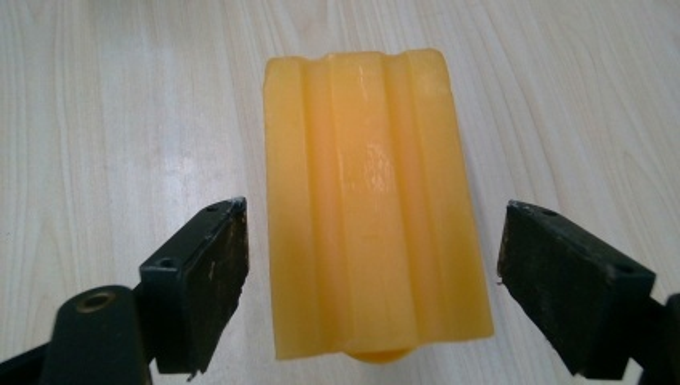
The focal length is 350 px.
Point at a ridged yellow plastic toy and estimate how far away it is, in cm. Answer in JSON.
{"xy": [372, 199], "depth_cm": 11.9}
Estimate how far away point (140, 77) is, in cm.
22.6
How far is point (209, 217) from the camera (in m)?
0.083
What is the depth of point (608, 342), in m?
0.066
